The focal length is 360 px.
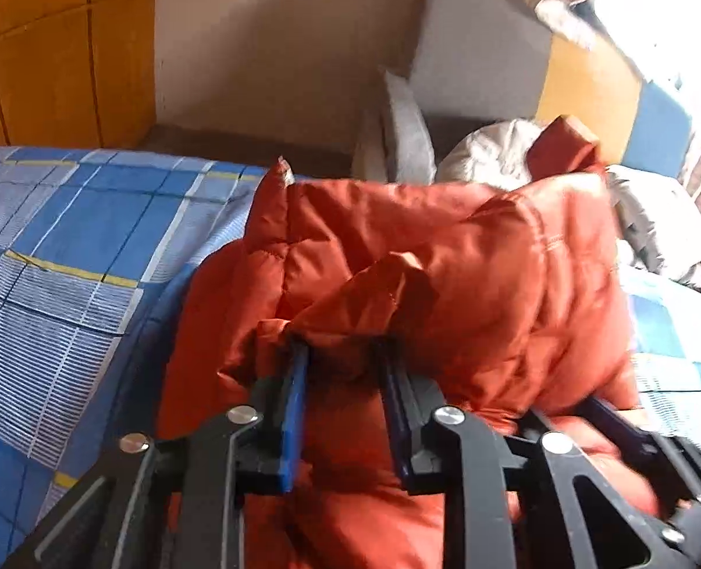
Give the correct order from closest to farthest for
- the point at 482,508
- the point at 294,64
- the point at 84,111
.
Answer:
the point at 482,508, the point at 84,111, the point at 294,64

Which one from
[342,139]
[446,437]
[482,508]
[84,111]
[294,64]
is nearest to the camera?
[482,508]

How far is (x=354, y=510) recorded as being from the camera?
0.352ft

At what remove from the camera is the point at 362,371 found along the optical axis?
11.4 centimetres

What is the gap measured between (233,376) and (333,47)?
1195mm

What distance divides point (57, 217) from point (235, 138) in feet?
3.708

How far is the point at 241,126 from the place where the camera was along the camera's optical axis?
122.4 cm

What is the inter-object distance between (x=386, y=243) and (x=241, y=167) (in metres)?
0.280

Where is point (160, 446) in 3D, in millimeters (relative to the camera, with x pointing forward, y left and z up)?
(70, 44, -39)

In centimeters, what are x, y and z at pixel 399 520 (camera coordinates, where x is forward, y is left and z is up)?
(10.5, -1.8, -8.3)

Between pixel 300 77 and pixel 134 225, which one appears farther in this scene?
pixel 300 77

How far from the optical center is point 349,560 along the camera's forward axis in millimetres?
94

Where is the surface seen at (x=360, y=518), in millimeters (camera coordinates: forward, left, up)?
(105, -4, -81)

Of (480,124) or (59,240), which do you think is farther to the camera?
(480,124)

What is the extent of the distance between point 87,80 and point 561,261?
1.168 meters

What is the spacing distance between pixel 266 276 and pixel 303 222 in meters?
0.028

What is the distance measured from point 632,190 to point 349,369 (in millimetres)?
898

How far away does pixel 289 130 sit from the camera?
1223 millimetres

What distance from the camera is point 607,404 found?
16.4 cm

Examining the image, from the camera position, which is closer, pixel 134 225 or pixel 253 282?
pixel 253 282

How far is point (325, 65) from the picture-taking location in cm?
103.9

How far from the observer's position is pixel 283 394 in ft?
0.284

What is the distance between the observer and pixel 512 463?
6.7 cm
